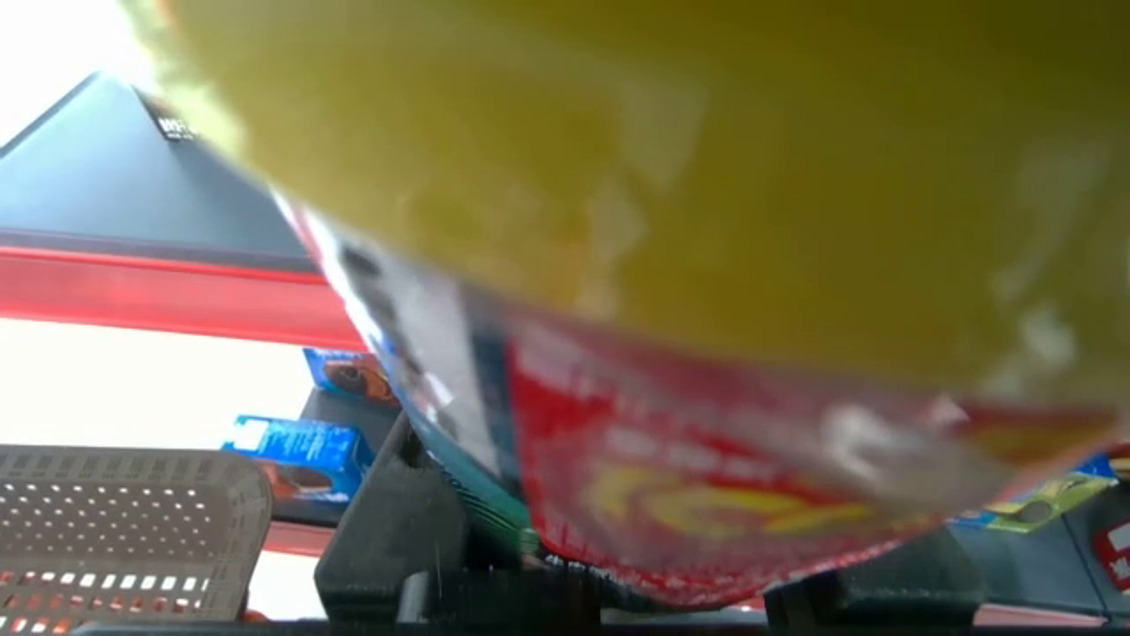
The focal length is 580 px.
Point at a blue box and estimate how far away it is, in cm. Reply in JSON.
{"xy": [311, 453], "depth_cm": 51.8}
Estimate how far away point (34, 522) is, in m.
0.276
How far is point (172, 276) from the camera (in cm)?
27.4
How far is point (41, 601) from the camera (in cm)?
28.8
